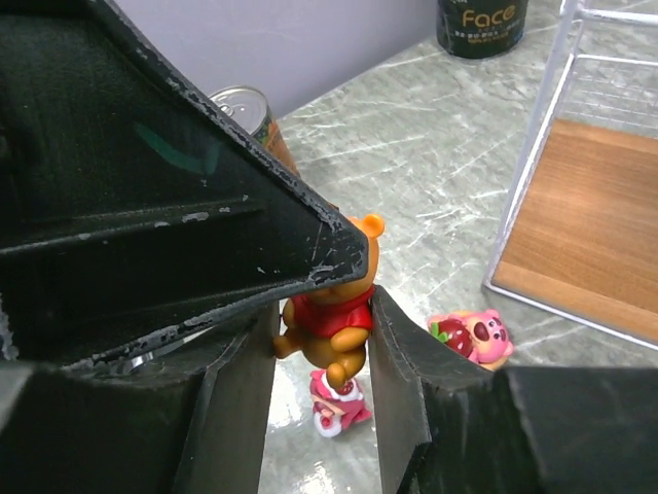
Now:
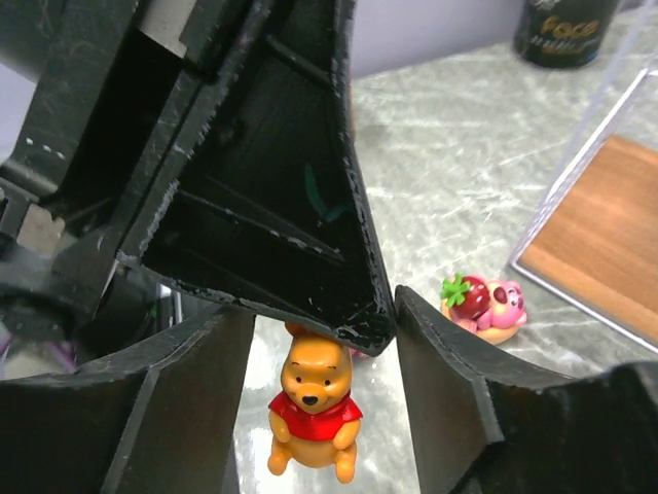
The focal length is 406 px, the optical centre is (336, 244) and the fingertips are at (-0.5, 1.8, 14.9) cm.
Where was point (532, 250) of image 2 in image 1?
[503, 267]
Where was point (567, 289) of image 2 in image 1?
[546, 300]
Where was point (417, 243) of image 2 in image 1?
[389, 282]
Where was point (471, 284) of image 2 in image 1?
[449, 333]
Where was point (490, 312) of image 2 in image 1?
[475, 351]
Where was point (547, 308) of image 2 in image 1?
[531, 323]
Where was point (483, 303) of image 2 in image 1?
[465, 347]
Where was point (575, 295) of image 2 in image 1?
[556, 305]
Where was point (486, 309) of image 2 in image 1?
[470, 351]
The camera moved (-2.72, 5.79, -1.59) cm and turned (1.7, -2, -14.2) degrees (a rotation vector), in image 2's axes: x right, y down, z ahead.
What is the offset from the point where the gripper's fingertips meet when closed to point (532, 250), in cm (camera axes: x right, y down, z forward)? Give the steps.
In image 1: (503, 267)
Lens distortion: small
Corrected for the turn = (503, 267) rotated by (-1.7, 2, 14.2) degrees = (508, 322)
Parallax in y = 322 − 250 = 72 px
Pixels from centre = 322 − 244 = 78 px
Depth = (focal length × move down − pixels from centre × move ahead) ÷ parallax = (406 × 5.79 − 78 × (-1.59)) ÷ 72 = (2350.74 − (-124.02)) ÷ 72 = 2474.76 ÷ 72 = 34.4 cm
Right of the camera = (x − centre x) × depth ÷ focal length = (532 − 336) × 34.4 ÷ 406 = 16.6 cm
Down from the camera = (y − centre y) × depth ÷ focal length = (250 − 244) × 34.4 ÷ 406 = 0.5 cm
From the fingertips = (right, down, depth) − fingertips = (16.6, 0.5, 34.4) − (-0.5, 1.8, 14.9) = (17.1, -1.3, 19.5) cm
Between the fingers? no
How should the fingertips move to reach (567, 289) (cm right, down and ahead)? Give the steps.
In image 1: (546, 300)
Lens distortion: small
Corrected for the turn = (546, 300) rotated by (-1.7, 2, 14.2) degrees = (543, 366)
Parallax in y = 366 − 289 = 77 px
Pixels from centre = 366 − 244 = 122 px
Depth = (focal length × move down − pixels from centre × move ahead) ÷ parallax = (406 × 5.79 − 122 × (-1.59)) ÷ 77 = (2350.74 − (-193.98)) ÷ 77 = 2544.72 ÷ 77 = 33.0 cm
Right of the camera ≈ 19.0 cm
Down from the camera ≈ 3.7 cm
From the fingertips = (right, down, depth) − fingertips = (19.0, 3.7, 33.0) − (-0.5, 1.8, 14.9) = (19.5, 1.9, 18.1) cm
Between the fingers? no
